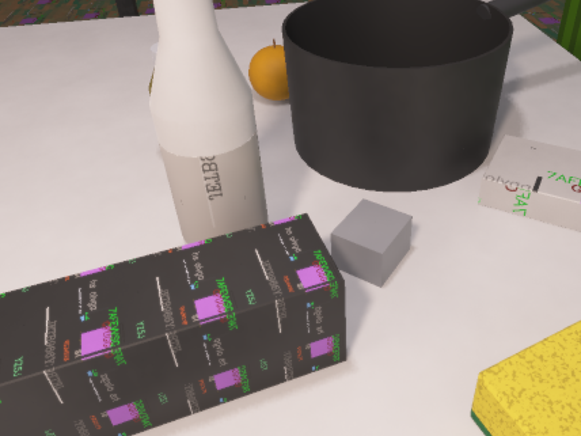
Input: Next: the bottle @ 200,94 or the block @ 371,242, which is closer to the camera?
Output: the bottle
Input: Next: the box @ 124,349 or point 346,107, which is closer to the camera?
Output: the box @ 124,349
Input: Next: point 483,292 or point 545,400, which is closer to the camera?
Output: point 545,400
Input: Next: point 18,272 or point 72,277, which is closer to the camera?
Output: point 72,277
Input: Next: point 341,352 or point 250,71, which is closer to the camera?
Output: point 341,352
Input: Estimate how far the bottle @ 200,94 lies from point 72,277 in the physical scene.
Output: 12.3 cm
